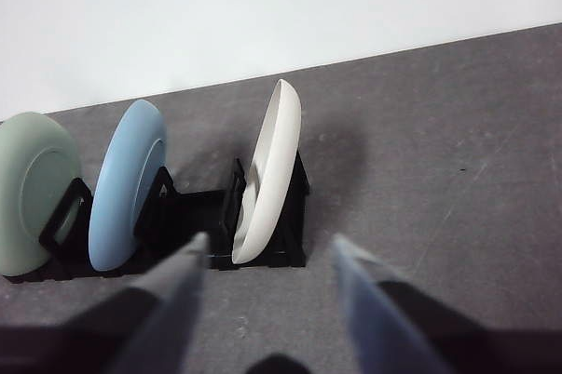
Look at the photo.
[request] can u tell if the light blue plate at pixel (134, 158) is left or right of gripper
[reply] Left for the light blue plate at pixel (134, 158).
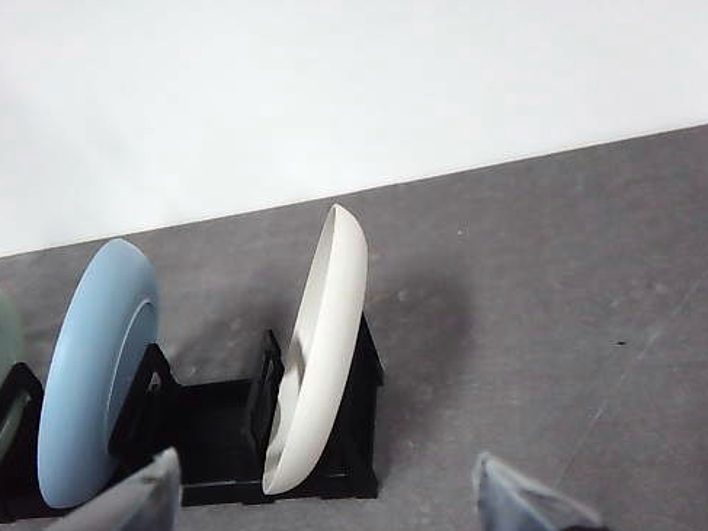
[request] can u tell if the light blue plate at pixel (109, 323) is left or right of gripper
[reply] Left for the light blue plate at pixel (109, 323).
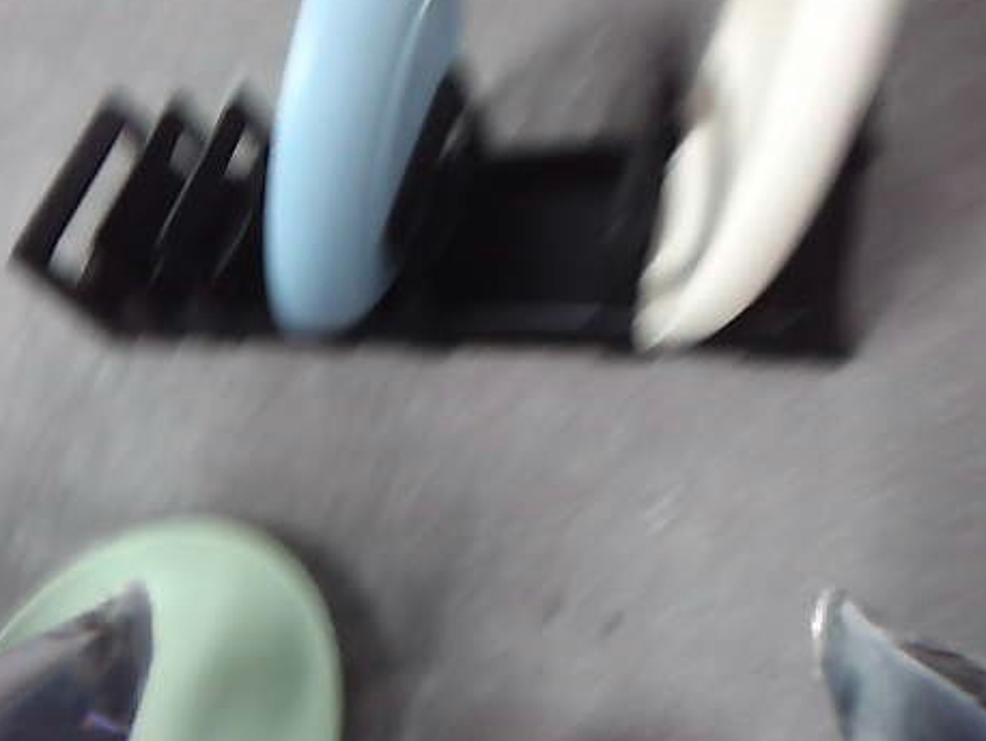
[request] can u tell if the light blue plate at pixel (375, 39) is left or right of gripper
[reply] Left for the light blue plate at pixel (375, 39).
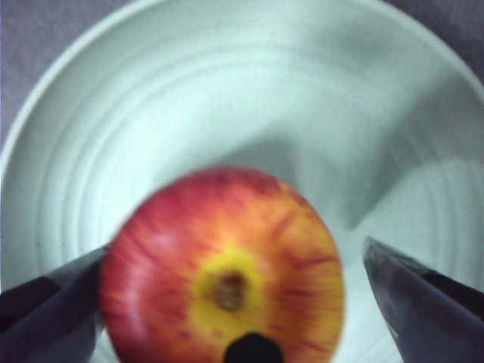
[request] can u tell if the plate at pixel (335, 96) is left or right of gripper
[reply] Right for the plate at pixel (335, 96).
